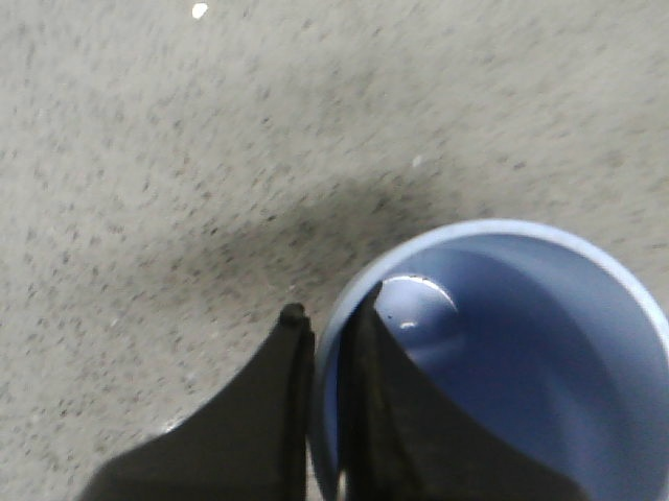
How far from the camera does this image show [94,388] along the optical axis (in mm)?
218

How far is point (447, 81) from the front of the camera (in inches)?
9.19

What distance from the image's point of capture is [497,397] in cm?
16.6

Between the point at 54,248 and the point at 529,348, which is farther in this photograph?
the point at 54,248

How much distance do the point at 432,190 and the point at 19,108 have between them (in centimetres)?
18.7

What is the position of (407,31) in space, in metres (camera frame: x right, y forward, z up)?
(0.033, 0.235, 0.089)

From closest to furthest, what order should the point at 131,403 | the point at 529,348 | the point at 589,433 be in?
1. the point at 589,433
2. the point at 529,348
3. the point at 131,403

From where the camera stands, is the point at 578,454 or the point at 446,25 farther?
the point at 446,25

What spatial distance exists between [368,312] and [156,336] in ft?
0.462

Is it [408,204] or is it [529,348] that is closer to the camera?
[529,348]

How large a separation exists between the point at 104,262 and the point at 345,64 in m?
0.138

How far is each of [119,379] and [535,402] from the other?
6.49 inches

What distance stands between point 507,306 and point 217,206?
12.8cm

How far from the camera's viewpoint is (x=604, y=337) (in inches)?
5.22

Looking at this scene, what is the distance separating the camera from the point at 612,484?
0.125 metres

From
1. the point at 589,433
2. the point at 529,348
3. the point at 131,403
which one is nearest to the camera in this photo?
the point at 589,433

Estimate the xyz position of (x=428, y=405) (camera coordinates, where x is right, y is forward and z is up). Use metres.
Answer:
(0.014, 0.080, -0.028)

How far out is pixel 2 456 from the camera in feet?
0.704

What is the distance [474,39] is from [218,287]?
160 mm

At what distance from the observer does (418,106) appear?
0.762 feet

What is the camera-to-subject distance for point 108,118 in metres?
0.229

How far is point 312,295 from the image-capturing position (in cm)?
22.4

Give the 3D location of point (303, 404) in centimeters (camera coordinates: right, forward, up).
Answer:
(-0.6, 9.7, -3.3)
